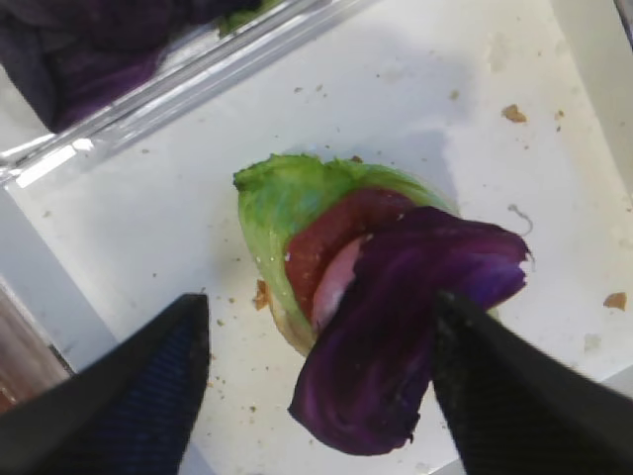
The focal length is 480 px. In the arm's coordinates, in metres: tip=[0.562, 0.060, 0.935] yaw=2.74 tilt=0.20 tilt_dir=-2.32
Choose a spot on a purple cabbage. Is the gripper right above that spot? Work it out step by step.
Purple cabbage: at (366, 373)
Going straight down, the gripper lands at: (307, 258)
Offset right in the picture ≈ 0.017 m
Offset up in the picture ≈ -0.027 m
Picture right, in the arm's axes = (cos(yaw), sin(yaw)) = (cos(2.74), sin(2.74)) = (-0.920, 0.391)
Picture up, in the arm's axes = (-sin(yaw), cos(yaw)) = (-0.391, -0.920)
Move = offset right × picture right + offset up × picture up = 0.017 × (-0.920, 0.391) + (-0.027) × (-0.391, -0.920) = (-0.005, 0.031) m
New position = tip + move = (0.562, 0.060) + (-0.005, 0.031) = (0.557, 0.091) m
Length of the move = √((-0.005)² + 0.031²) = 0.031 m
Lined up (within 0.02 m)? 0.031 ≥ 0.02, so no
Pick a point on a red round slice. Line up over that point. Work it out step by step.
Red round slice: at (368, 208)
Going straight down, the gripper lands at: (307, 258)
Offset right in the picture ≈ 0.024 m
Offset up in the picture ≈ 0.019 m
Picture right, in the arm's axes = (cos(yaw), sin(yaw)) = (cos(2.74), sin(2.74)) = (-0.920, 0.391)
Picture up, in the arm's axes = (-sin(yaw), cos(yaw)) = (-0.391, -0.920)
Move = offset right × picture right + offset up × picture up = 0.024 × (-0.920, 0.391) + 0.019 × (-0.391, -0.920) = (-0.030, -0.008) m
New position = tip + move = (0.562, 0.060) + (-0.030, -0.008) = (0.532, 0.052) m
Length of the move = √((-0.030)² + (-0.008)²) = 0.031 m
Already lined up (within 0.02 m)? 0.031 ≥ 0.02, so no
